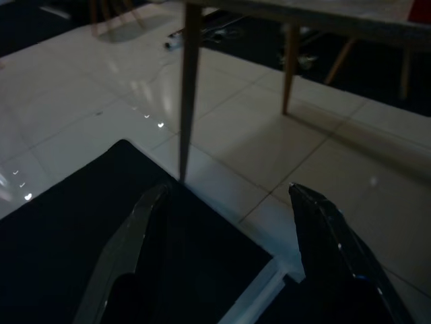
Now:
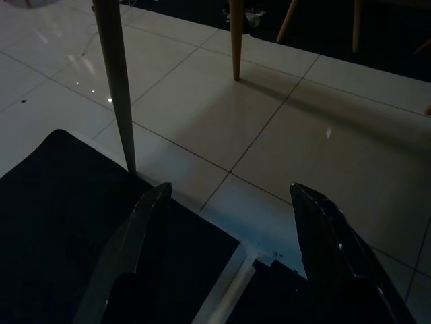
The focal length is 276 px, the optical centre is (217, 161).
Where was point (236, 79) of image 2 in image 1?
[283, 114]
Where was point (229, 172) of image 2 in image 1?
[269, 193]
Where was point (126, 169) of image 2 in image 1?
[177, 179]
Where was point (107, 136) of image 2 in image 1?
[163, 149]
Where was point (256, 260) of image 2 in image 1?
[286, 275]
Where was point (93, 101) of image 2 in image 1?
[155, 120]
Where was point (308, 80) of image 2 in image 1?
[353, 120]
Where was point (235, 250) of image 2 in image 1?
[267, 263]
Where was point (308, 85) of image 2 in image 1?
[352, 124]
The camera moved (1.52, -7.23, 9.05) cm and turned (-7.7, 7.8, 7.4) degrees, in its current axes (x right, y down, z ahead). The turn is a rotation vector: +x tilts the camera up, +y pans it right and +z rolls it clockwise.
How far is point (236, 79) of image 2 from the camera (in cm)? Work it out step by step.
In image 1: (283, 114)
Lens distortion: small
With the camera's turn undone = (283, 114) rotated by (7.7, -7.8, -7.4) degrees = (237, 70)
Disparity in y = 70 − 79 = -9 px, too small to triangulate
Depth by eye ≈ 121.1 cm
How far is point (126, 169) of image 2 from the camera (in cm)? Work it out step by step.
In image 1: (177, 179)
Lens distortion: small
With the camera's turn undone = (177, 179) rotated by (7.7, -7.8, -7.4) degrees = (138, 150)
Disparity in y = 150 − 169 = -19 px
Pixels from centre = 150 − 161 = -11 px
Depth = (focal length × move down − pixels from centre × move ahead) ÷ disparity = (276 × (-7.23) − (-11) × 9.05) ÷ (-19) = (-1995.48 − (-99.55)) ÷ (-19) = -1895.93 ÷ (-19) = 99.8 cm
